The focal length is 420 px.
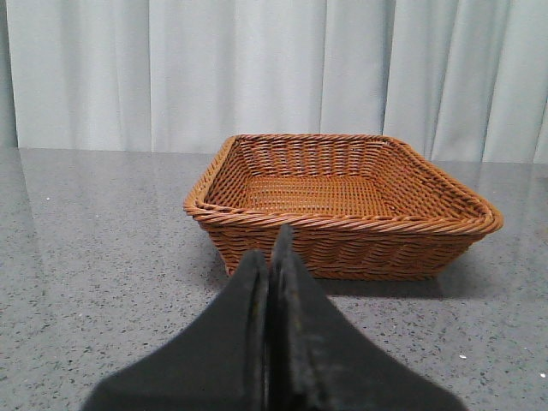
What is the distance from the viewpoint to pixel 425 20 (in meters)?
0.714

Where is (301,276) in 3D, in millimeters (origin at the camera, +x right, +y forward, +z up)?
(6, 99, -21)

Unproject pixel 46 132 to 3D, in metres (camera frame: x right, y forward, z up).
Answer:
(-0.429, 0.797, 0.102)

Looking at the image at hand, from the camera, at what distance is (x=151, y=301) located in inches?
12.23

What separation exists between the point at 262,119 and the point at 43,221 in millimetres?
425

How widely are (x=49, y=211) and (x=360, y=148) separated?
1.346 ft

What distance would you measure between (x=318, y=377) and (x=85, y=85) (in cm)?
81.4

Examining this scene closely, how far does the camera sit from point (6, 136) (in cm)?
79.6

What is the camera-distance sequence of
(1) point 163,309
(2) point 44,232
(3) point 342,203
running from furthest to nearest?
1. (3) point 342,203
2. (2) point 44,232
3. (1) point 163,309

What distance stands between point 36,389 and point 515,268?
0.374 meters

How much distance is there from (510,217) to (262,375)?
50.5 cm

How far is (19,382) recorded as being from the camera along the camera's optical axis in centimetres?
23.2

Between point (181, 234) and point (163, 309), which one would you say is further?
point (181, 234)

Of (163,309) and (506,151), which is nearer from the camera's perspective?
(163,309)

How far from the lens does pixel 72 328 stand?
280 millimetres

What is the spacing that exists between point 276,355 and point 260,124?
712mm

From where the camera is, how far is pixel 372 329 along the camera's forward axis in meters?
0.284

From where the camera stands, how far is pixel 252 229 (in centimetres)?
29.9

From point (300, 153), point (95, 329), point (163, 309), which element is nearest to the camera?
point (95, 329)

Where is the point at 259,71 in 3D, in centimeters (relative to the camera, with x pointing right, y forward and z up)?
(-2.8, 75.3, 20.6)

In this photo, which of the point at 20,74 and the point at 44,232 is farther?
the point at 20,74

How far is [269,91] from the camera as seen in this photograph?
762 millimetres

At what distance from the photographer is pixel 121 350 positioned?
259 millimetres
